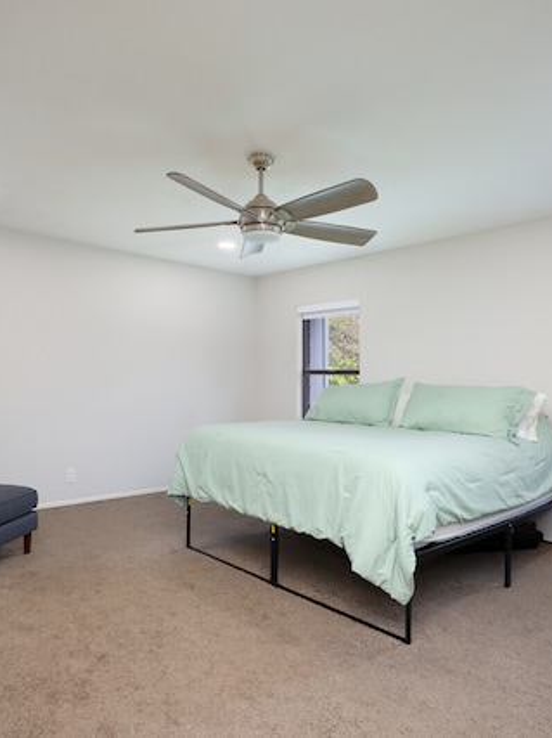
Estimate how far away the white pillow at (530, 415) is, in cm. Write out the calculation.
Endpoints: (536, 392), (527, 440)
Actual span ≈ 33.7 cm
Span in the image = √((536 − 527)² + (440 − 392)²) = 49 px
Focal length ≈ 530 px
Depth = focal length × actual span / span in the image = 530 × 33.7 / 49 = 364.5 cm
